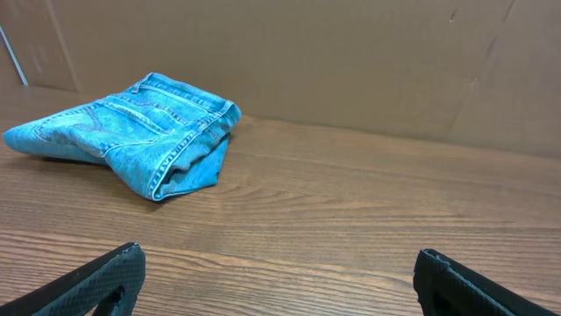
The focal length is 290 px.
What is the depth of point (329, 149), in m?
0.531
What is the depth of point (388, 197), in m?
0.426
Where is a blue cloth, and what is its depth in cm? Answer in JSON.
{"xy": [151, 131], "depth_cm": 39.8}
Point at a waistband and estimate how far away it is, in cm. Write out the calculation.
Pixel: (211, 102)
Opposite edges: (139, 81), (225, 102)
Size in pixels = sqrt((225 - 139)**2 + (102 - 81)**2) = 89 px
Real size ~ 14.9 cm
Distance from the camera = focal length * real size / size in pixels = 290 * 14.9 / 89 = 48.6 cm
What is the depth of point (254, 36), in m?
0.525
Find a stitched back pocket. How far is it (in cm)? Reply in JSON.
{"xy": [98, 126], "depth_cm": 36.5}
